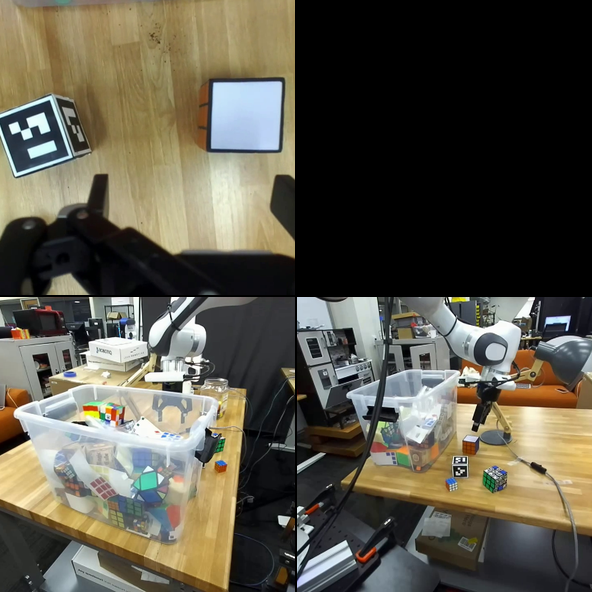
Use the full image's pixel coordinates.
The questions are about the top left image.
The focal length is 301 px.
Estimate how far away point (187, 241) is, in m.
0.294
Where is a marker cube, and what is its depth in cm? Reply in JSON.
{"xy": [35, 137], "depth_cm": 24.5}
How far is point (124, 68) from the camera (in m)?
0.286
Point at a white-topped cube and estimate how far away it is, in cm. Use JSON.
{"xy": [246, 116], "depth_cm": 22.1}
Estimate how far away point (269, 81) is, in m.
0.215
